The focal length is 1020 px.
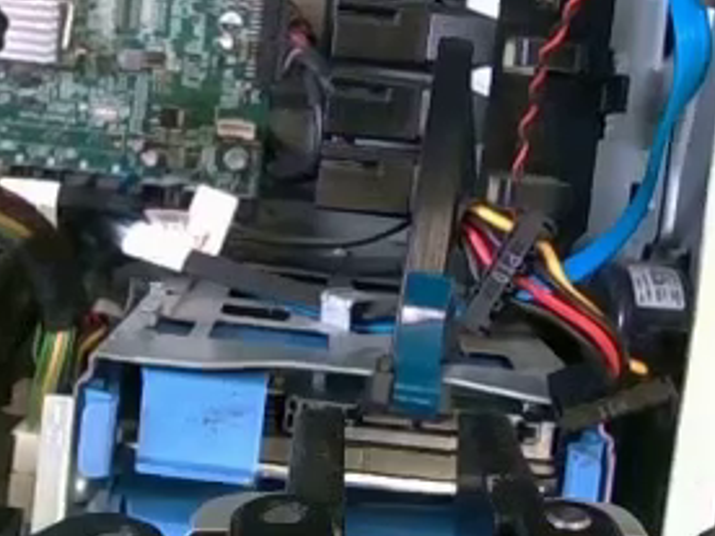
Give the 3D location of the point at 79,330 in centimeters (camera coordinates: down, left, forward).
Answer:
(1.8, 8.1, 29.8)

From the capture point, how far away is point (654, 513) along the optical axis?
22.1 centimetres

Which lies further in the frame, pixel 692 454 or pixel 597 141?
pixel 597 141

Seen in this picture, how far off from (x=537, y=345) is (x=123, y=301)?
0.401ft

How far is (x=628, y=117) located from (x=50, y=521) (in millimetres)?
172

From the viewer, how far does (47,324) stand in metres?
0.289

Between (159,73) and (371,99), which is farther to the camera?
(159,73)

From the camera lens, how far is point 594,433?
232 mm

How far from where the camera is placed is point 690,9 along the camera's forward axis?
0.681 ft

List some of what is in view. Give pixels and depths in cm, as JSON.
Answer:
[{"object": "disk", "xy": [185, 431], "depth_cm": 22.3}]

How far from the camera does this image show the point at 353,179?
28.0 centimetres

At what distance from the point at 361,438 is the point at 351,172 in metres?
0.080

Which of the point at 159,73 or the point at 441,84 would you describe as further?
the point at 159,73

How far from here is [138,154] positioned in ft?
1.152

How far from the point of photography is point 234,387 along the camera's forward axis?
22.3 centimetres

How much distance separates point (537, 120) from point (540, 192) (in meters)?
0.019

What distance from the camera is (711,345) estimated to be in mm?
210

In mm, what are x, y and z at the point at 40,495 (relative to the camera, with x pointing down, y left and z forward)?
(49, 69, 224)
